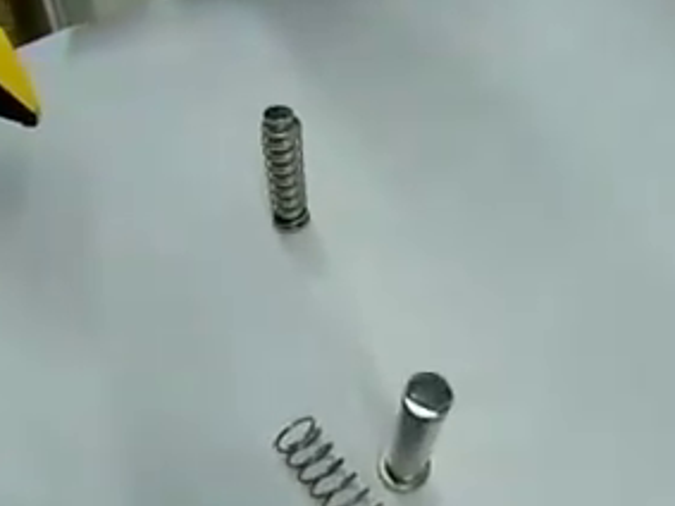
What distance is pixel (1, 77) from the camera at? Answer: 14.3 cm.
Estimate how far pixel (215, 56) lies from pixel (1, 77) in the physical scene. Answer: 22.1 cm.
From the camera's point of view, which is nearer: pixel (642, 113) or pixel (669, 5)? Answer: Pixel (642, 113).
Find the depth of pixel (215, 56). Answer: 34.6 cm.
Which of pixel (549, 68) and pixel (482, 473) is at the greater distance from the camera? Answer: Pixel (549, 68).
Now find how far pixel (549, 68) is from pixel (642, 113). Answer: 7.6 cm.
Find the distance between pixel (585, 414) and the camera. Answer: 16.1 cm.
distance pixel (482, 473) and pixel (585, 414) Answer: 4.7 cm.
